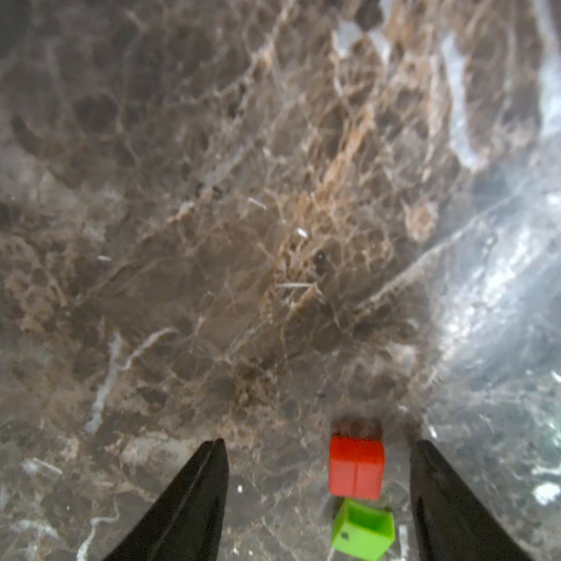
[request] From the green cap located at (363, 529), how far is the red cap located at (356, 466)? Tell me briefly.
[reply] Roughly 1.2 inches in a straight line.
[request] Not the length, the width: how wide is the red cap located at (356, 466)? Tell me briefly.
[reply] Something like 0.6 inches.
